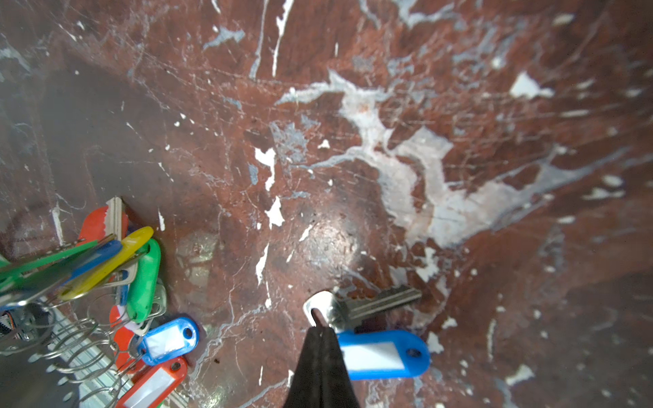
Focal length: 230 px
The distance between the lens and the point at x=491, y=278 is 7.8 cm.
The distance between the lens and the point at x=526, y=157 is 6.7 cm.
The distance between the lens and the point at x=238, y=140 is 10.4 cm.
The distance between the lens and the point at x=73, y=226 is 18.8 cm.
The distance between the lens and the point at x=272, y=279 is 11.6 cm.
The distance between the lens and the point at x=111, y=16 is 11.6 cm.
